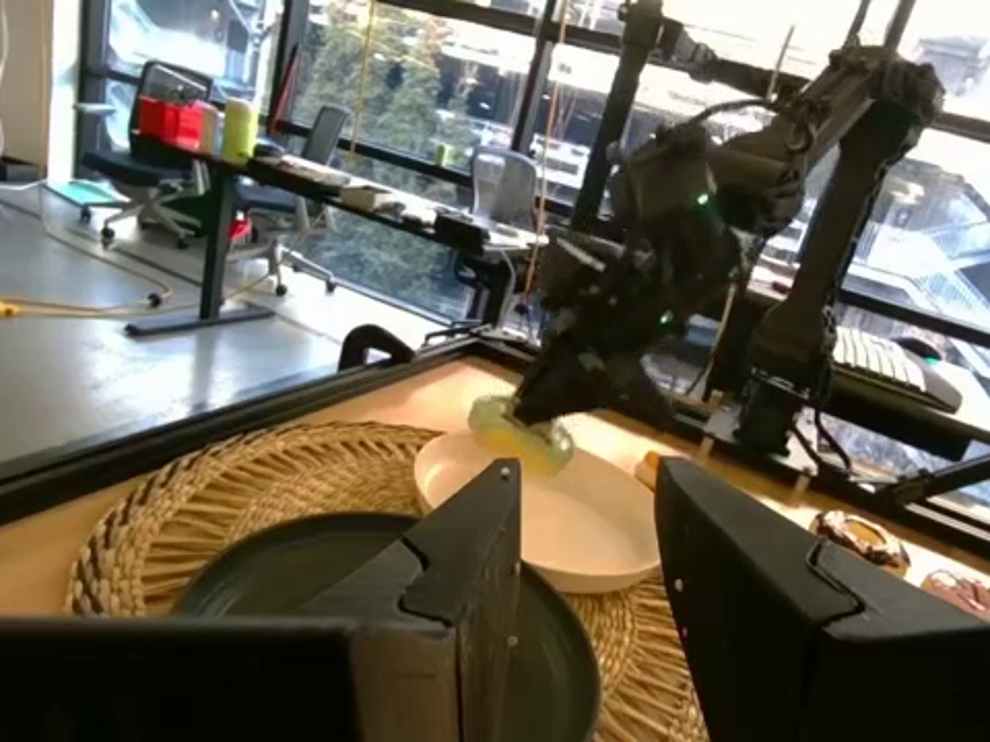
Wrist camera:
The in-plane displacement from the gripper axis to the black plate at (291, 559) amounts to 137mm to the left and 154mm down.
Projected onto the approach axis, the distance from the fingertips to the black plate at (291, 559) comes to 200mm.
